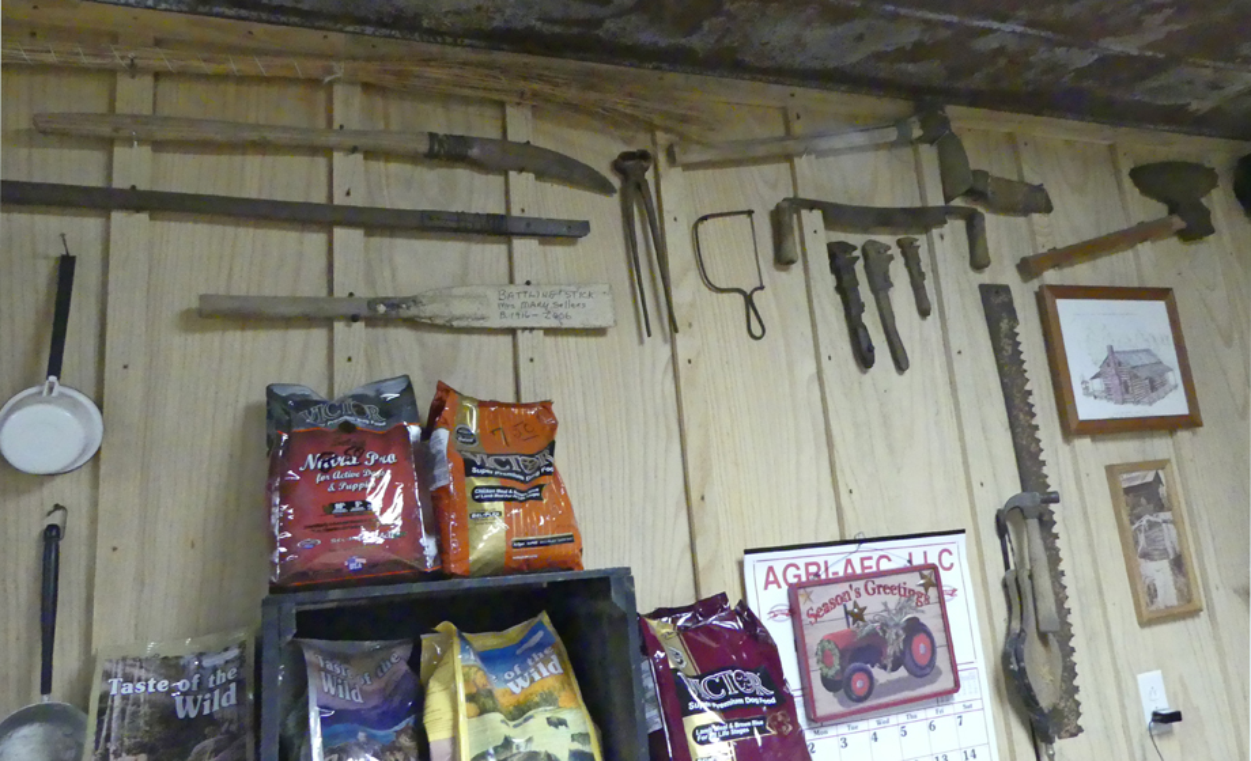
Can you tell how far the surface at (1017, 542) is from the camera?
Approx. 262.5 cm.
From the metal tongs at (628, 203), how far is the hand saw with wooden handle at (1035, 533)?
Approx. 127.2 cm.
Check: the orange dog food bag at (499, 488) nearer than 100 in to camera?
Yes.
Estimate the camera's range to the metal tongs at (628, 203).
Approx. 246.7 cm.
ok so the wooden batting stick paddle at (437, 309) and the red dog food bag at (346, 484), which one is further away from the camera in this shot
The wooden batting stick paddle.
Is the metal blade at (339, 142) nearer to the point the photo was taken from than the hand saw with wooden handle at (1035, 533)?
Yes.
